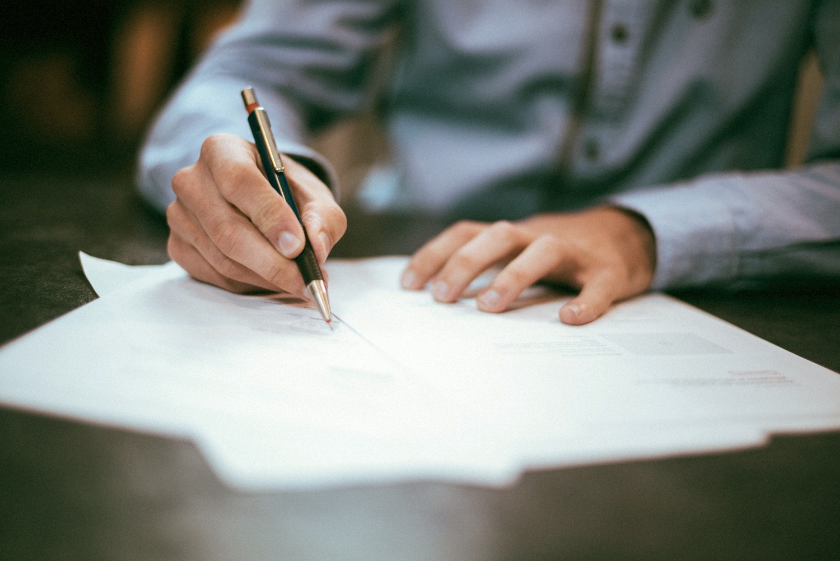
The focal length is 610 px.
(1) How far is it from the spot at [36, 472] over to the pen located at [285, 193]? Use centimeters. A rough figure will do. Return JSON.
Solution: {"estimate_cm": 18}
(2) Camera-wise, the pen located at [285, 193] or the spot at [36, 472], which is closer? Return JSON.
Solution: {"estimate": "spot at [36, 472]"}
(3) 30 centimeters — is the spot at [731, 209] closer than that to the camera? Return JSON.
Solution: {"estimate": false}
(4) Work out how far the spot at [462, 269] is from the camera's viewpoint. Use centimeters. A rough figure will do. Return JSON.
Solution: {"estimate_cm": 35}
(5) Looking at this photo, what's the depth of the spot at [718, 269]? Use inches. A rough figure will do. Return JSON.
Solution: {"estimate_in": 16}
